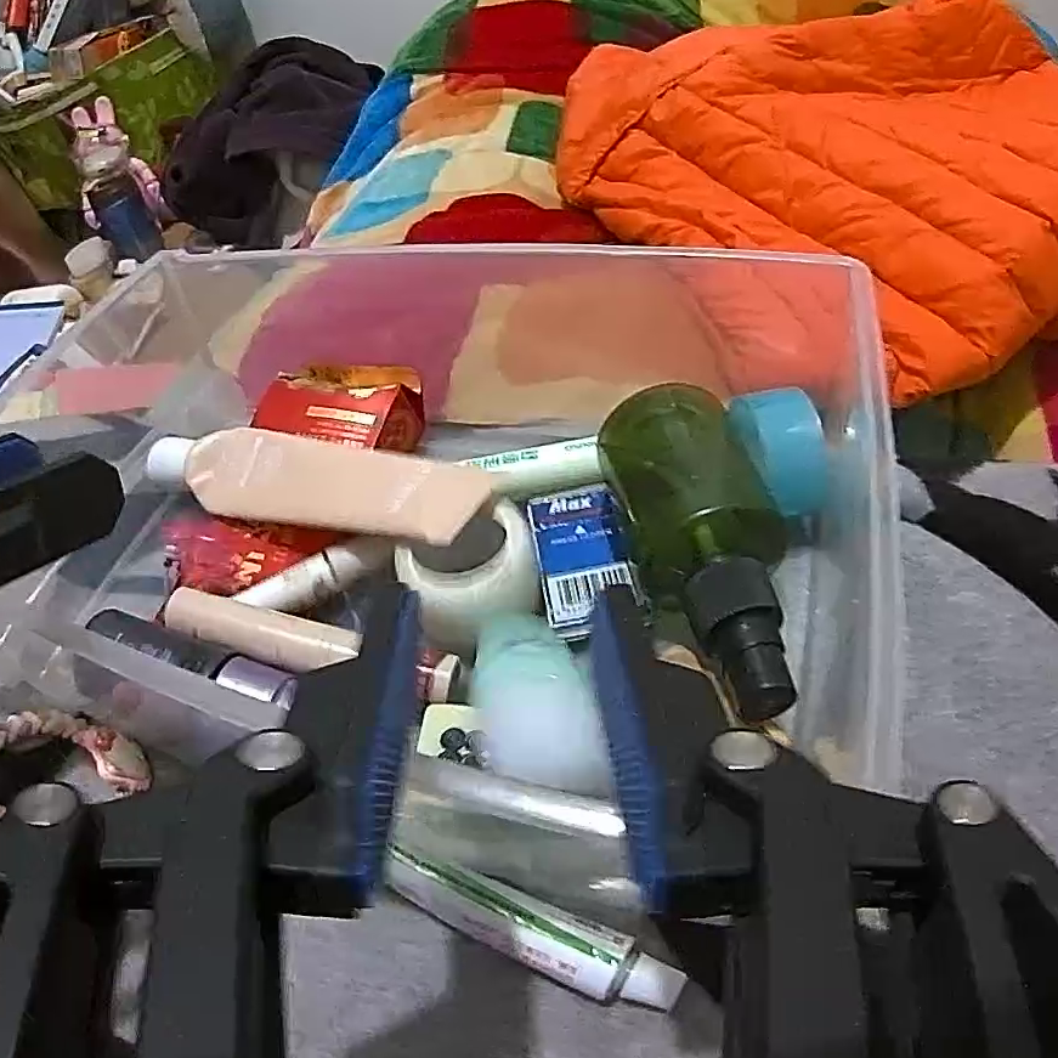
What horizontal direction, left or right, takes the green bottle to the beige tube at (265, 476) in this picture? Left.
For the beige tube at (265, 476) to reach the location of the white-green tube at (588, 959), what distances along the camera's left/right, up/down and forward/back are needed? 9.2 cm right, 8.9 cm down, 11.3 cm back.
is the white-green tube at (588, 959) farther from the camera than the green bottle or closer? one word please Closer.
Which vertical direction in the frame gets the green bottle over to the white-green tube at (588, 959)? Down.
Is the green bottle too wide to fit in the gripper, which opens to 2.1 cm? Yes.
